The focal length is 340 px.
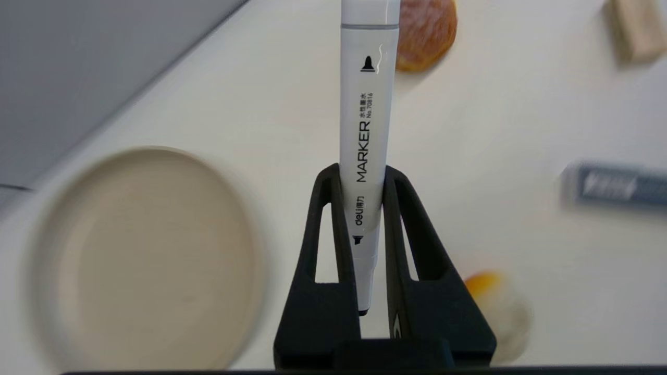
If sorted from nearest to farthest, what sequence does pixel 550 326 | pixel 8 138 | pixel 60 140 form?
1. pixel 550 326
2. pixel 8 138
3. pixel 60 140

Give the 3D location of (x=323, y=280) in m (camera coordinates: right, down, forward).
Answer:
(-0.013, 0.076, 0.291)

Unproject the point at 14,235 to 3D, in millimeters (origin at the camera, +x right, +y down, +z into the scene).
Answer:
(-329, 44, 339)

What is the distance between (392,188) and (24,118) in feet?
1.092

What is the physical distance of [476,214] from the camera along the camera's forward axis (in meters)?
0.280

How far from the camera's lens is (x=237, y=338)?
272 millimetres

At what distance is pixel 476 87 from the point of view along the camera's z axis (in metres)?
0.296

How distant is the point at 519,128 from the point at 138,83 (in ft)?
1.174

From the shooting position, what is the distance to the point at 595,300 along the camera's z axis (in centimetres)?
25.6

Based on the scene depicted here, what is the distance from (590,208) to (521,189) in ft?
0.175

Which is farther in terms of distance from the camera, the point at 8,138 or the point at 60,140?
the point at 60,140

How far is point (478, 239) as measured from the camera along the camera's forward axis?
27.6 centimetres

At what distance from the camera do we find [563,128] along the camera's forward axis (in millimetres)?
282

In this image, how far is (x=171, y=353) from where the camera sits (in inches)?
11.35

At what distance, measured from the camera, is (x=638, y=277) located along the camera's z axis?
0.255 metres

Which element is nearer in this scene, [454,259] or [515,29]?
[454,259]

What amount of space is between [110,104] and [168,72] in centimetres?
6.3

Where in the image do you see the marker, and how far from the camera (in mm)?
(367,104), 97 mm
